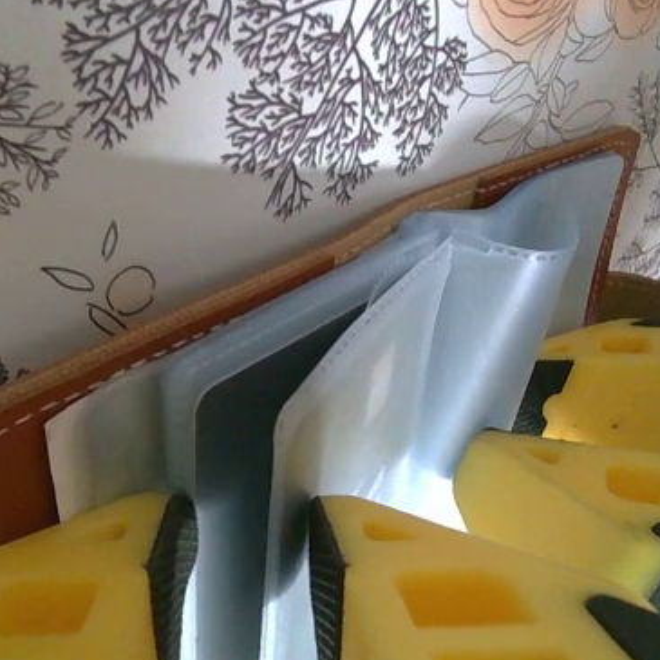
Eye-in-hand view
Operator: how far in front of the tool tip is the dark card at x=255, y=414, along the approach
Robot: The dark card at x=255, y=414 is 0.9 cm ahead.
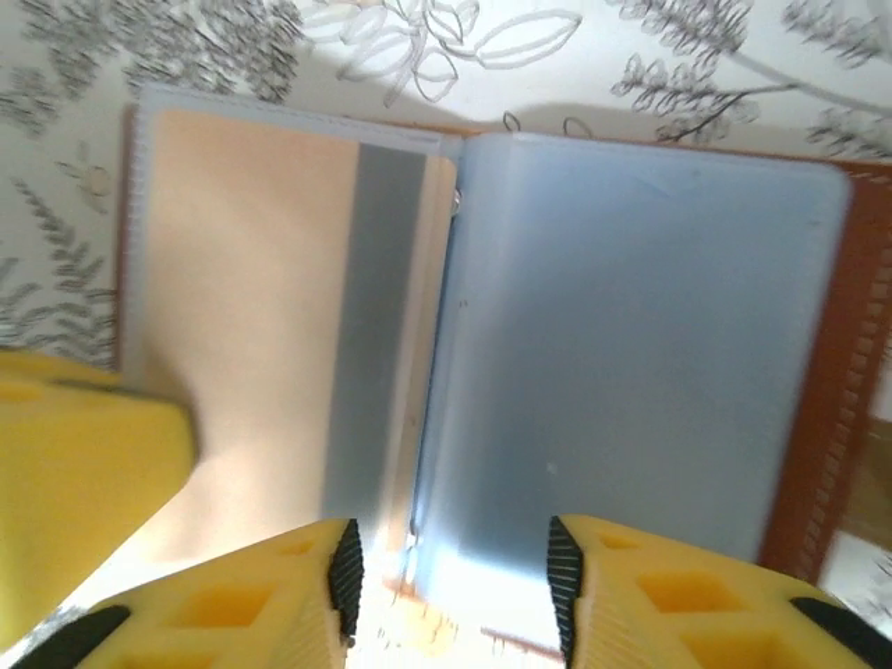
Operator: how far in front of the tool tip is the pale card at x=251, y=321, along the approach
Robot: The pale card at x=251, y=321 is 2.5 cm ahead.
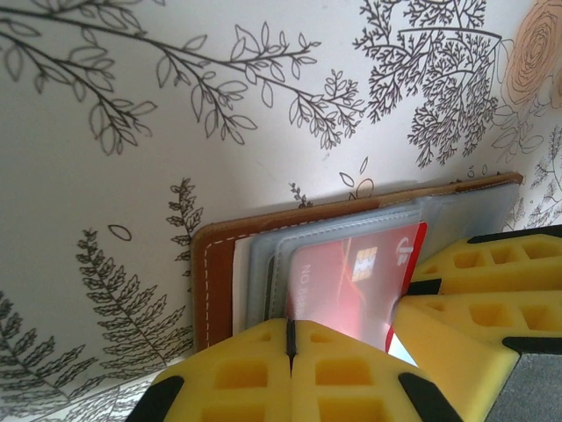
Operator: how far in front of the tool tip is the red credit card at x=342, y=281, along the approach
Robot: The red credit card at x=342, y=281 is 1.4 cm ahead.
